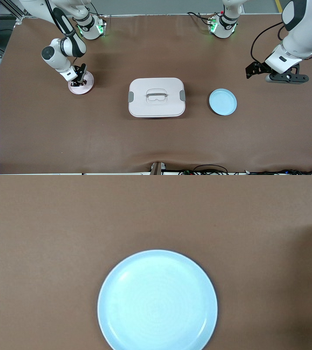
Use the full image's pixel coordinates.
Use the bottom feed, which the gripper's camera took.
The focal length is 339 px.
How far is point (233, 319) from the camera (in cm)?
53.9
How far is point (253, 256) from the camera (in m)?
0.528
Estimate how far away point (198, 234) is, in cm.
52.8
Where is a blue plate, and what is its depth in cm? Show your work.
Position in the image: (158, 308)
Opposite edges: (97, 309), (217, 309)
Size in the image = 217 − 97 = 120 px
Real size ≈ 18.7 cm
Distance from the camera = focal length × real size / size in the image = 339 × 18.7 / 120 = 52.8 cm
